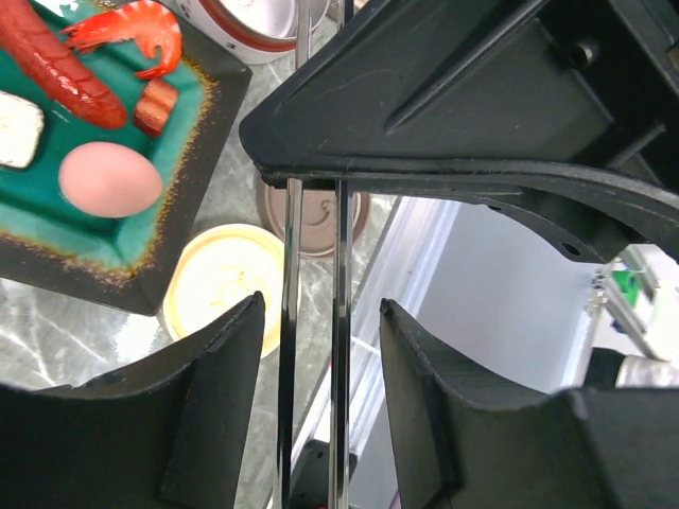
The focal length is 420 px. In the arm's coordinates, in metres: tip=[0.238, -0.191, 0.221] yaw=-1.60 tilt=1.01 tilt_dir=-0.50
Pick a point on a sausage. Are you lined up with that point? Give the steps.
Sausage: at (40, 55)
Going straight down, the gripper lands at: (178, 273)
Error right in the image: about -0.085 m
Error up in the image: about 0.129 m
Image right, in the arm's axes = (cos(yaw), sin(yaw)) = (cos(-1.60), sin(-1.60)) = (-0.029, -1.000)
Image up, in the arm's axes = (-sin(yaw), cos(yaw)) = (1.000, -0.029)
Move = error right * image right + error up * image up = -0.085 * (-0.029, -1.000) + 0.129 * (1.000, -0.029) = (0.131, 0.081) m
Goal = tip + move = (0.238, -0.191) + (0.131, 0.081) = (0.369, -0.110) m
Length of the move = sqrt(0.131^2 + 0.081^2) = 0.154 m
Lined up (within 0.02 m)? 0.154 >= 0.02, so no
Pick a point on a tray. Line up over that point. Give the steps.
Tray: at (111, 262)
Going straight down, the gripper lands at: (178, 273)
Error right in the image: about -0.045 m
Error up in the image: about 0.009 m
Image right, in the arm's axes = (cos(yaw), sin(yaw)) = (cos(-1.60), sin(-1.60)) = (-0.029, -1.000)
Image up, in the arm's axes = (-sin(yaw), cos(yaw)) = (1.000, -0.029)
Move = error right * image right + error up * image up = -0.045 * (-0.029, -1.000) + 0.009 * (1.000, -0.029) = (0.010, 0.045) m
Goal = tip + move = (0.238, -0.191) + (0.010, 0.045) = (0.248, -0.146) m
Length of the move = sqrt(0.010^2 + 0.045^2) = 0.046 m
Lined up before moving (within 0.02 m)? 0.046 >= 0.02, so no
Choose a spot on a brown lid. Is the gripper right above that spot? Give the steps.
Brown lid: at (319, 202)
Going straight down, the gripper lands at: (178, 273)
Error right in the image: about 0.132 m
Error up in the image: about 0.063 m
Image right, in the arm's axes = (cos(yaw), sin(yaw)) = (cos(-1.60), sin(-1.60)) = (-0.029, -1.000)
Image up, in the arm's axes = (-sin(yaw), cos(yaw)) = (1.000, -0.029)
Move = error right * image right + error up * image up = 0.132 * (-0.029, -1.000) + 0.063 * (1.000, -0.029) = (0.059, -0.134) m
Goal = tip + move = (0.238, -0.191) + (0.059, -0.134) = (0.297, -0.325) m
Length of the move = sqrt(0.059^2 + (-0.134)^2) = 0.146 m
Lined up (within 0.02 m)? 0.146 >= 0.02, so no
